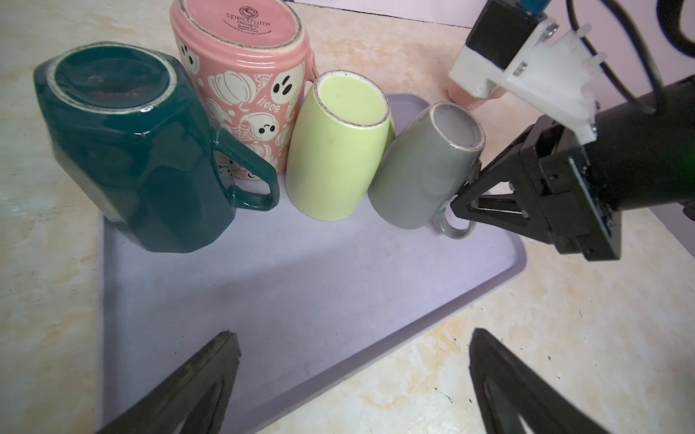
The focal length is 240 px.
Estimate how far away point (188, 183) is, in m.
0.142
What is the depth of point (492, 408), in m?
0.079
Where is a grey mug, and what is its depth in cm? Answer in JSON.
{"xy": [424, 165], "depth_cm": 19.8}
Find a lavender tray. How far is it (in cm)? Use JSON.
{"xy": [301, 282], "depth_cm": 20.2}
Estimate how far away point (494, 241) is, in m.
0.290
